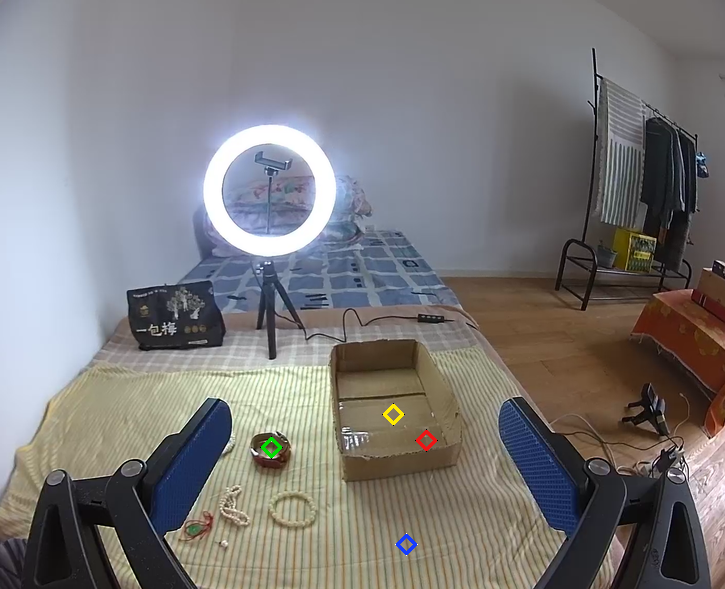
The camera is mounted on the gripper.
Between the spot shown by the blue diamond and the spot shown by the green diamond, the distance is 9.6 inches.
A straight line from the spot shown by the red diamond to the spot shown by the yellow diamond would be 3.0 inches long.
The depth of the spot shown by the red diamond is 17.2 inches.
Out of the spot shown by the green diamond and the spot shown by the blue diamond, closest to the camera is the spot shown by the blue diamond.
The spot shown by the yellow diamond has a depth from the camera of 19.4 inches.
